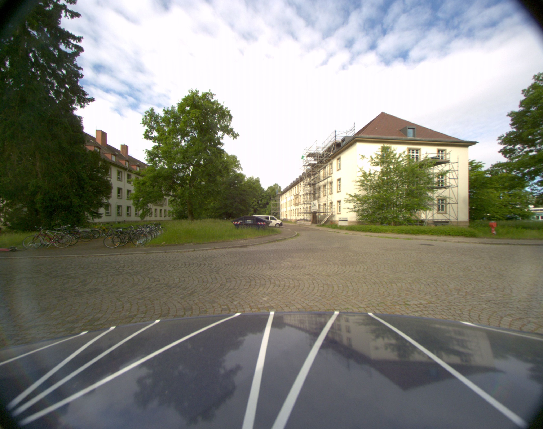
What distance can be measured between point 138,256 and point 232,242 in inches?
202

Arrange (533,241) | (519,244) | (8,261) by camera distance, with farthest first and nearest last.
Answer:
(533,241)
(519,244)
(8,261)

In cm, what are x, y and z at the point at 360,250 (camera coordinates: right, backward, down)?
(426, -927, 164)

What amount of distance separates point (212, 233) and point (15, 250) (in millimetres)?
9204

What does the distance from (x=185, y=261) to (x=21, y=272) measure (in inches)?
184

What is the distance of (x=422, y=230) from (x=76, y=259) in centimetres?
2221

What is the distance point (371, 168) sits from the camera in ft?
83.6

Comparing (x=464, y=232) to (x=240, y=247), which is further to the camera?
(x=464, y=232)

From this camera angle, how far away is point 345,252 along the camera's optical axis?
865cm

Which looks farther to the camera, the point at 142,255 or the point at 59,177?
the point at 59,177

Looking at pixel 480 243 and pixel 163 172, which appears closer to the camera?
pixel 480 243

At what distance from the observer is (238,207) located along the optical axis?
45966 millimetres

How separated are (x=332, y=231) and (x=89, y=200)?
24.2 metres

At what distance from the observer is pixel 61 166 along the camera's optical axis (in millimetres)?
16119

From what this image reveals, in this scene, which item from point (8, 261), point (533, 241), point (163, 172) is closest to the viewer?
point (8, 261)

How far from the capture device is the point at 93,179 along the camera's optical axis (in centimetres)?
1840

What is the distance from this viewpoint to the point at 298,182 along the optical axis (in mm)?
55303

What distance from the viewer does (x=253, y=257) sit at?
26.0 ft

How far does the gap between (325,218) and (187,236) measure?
28.9 m

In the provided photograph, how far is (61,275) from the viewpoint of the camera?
5569 millimetres

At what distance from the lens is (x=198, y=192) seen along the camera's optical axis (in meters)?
29.8

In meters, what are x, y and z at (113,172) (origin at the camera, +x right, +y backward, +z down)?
(-30.08, -36.15, -8.31)

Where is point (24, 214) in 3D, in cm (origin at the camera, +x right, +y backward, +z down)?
(-1992, -1529, -14)
